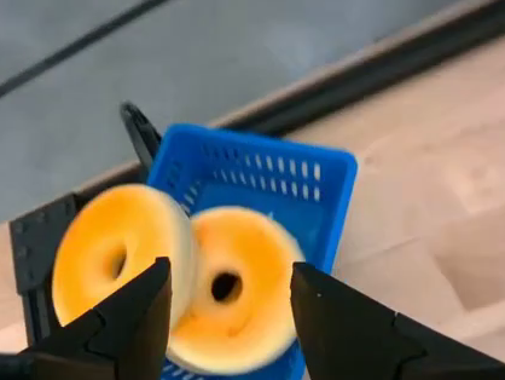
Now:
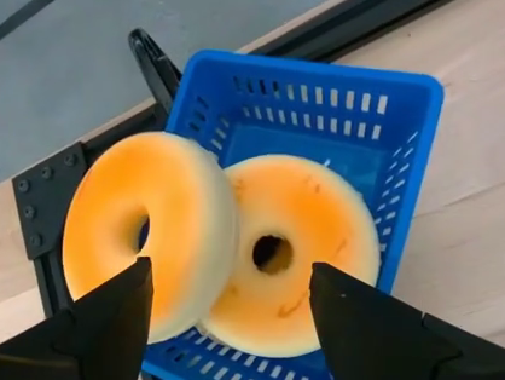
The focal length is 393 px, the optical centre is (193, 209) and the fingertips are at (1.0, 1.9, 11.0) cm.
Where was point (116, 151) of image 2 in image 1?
[104, 199]
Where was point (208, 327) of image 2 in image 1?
[171, 347]
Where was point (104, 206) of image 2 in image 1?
[92, 244]
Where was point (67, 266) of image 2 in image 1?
[57, 296]
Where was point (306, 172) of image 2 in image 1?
[252, 221]
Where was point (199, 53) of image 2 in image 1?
[176, 126]
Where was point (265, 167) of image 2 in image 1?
[220, 216]
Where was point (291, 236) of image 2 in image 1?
[241, 272]
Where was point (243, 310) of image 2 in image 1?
[200, 332]
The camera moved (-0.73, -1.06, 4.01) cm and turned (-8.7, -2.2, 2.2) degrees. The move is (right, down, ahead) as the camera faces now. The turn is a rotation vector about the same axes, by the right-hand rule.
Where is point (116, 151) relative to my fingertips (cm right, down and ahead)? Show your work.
Match in image 1: (104, 199)
Lens distortion: small
With the camera's turn undone = (104, 199) rotated by (8.7, 2.2, -2.2) degrees = (117, 142)
Disparity in y = 142 - 151 = -9 px, too small to triangulate
Estimated depth: about 16.5 cm
Right of the camera = (x - centre x) * depth / focal length = (116 - 193) * 16.5 / 393 = -3.2 cm
Down from the camera = (y - centre y) * depth / focal length = (151 - 209) * 16.5 / 393 = -2.4 cm
Offset = (right, down, depth) - fingertips = (-3.2, -2.4, 16.5) - (1.0, 1.9, 11.0) = (-4.2, -4.3, 5.5) cm
Between the fingers? no
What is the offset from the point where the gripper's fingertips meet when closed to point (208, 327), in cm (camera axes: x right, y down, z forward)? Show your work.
Match in image 1: (171, 347)
Lens distortion: small
With the camera's turn undone = (171, 347) rotated by (8.7, 2.2, -2.2) degrees = (191, 283)
Disparity in y = 283 - 327 = -44 px
Pixels from centre = 283 - 209 = 74 px
Depth = (focal length * move down - pixels from centre * move ahead) / disparity = (393 * (-1.06) - 74 * 4.01) / (-44) = (-416.58 - 296.74) / (-44) = -713.32 / (-44) = 16.2 cm
Right of the camera = (x - centre x) * depth / focal length = (208 - 193) * 16.2 / 393 = 0.6 cm
Down from the camera = (y - centre y) * depth / focal length = (327 - 209) * 16.2 / 393 = 4.9 cm
Offset = (right, down, depth) - fingertips = (0.6, 4.9, 16.2) - (1.0, 1.9, 11.0) = (-0.4, 3.0, 5.2) cm
Between the fingers? no
